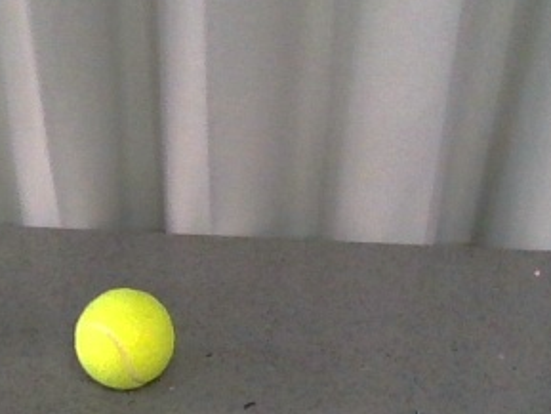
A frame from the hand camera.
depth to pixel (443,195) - 0.728 m
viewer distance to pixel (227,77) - 0.653 m
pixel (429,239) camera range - 0.738 m
